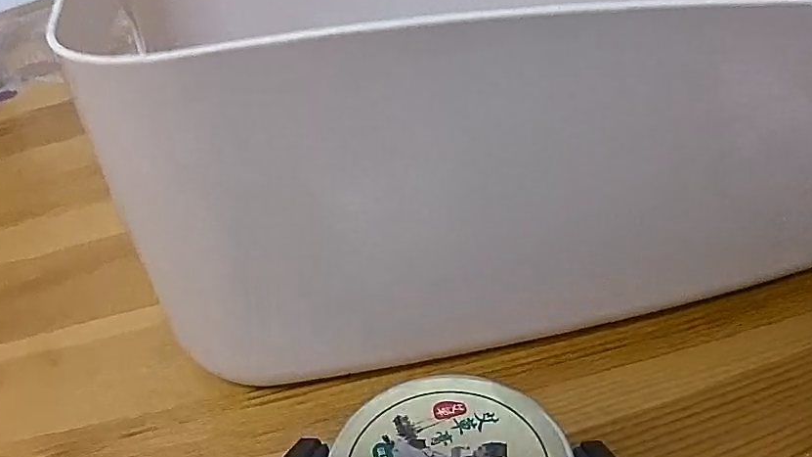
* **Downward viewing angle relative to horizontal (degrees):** 39 degrees
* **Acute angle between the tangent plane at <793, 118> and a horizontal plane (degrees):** 85 degrees
